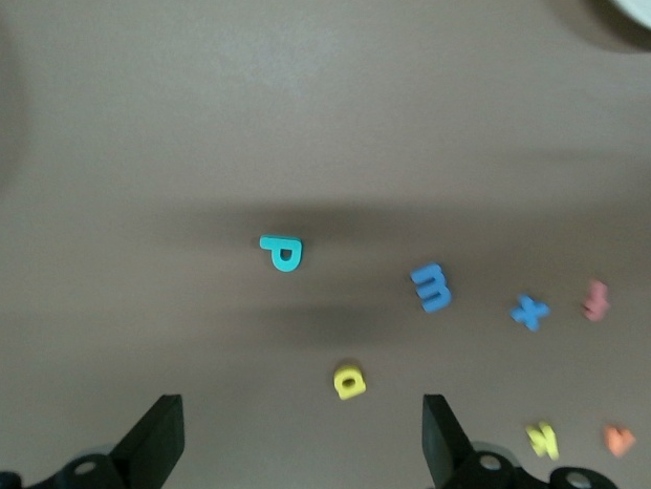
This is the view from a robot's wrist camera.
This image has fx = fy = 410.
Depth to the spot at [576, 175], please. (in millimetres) 315 mm.
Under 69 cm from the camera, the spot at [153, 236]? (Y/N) Y.
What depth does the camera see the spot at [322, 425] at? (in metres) 0.354 m.
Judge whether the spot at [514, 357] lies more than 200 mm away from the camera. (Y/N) Y.
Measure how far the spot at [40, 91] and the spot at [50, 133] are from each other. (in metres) 0.027 m.
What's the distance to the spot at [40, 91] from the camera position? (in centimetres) 27.1 cm.
